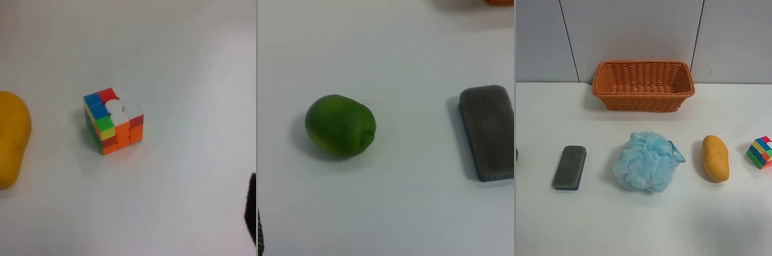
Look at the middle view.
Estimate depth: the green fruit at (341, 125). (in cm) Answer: 37
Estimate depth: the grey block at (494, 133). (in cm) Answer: 39
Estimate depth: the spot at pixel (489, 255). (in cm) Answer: 32
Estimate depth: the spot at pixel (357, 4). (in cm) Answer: 61
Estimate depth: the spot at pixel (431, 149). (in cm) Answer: 41
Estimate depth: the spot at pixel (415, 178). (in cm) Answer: 38
